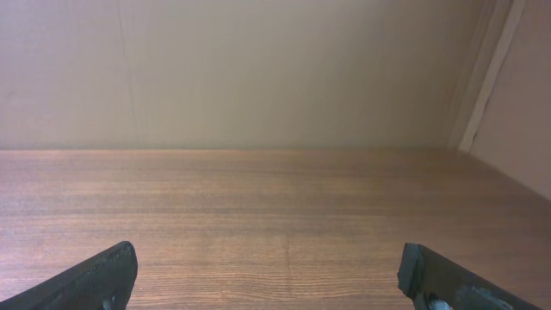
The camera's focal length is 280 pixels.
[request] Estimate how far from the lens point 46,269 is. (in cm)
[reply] roughly 31.3 cm
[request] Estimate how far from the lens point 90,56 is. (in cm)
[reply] roughly 54.0 cm
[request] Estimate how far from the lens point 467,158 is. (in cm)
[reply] roughly 64.1 cm
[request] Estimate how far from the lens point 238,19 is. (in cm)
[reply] roughly 53.6 cm
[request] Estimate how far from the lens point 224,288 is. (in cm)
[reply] roughly 30.1 cm
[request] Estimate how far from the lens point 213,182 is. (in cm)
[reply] roughly 49.7 cm
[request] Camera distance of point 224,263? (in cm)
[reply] roughly 33.4 cm
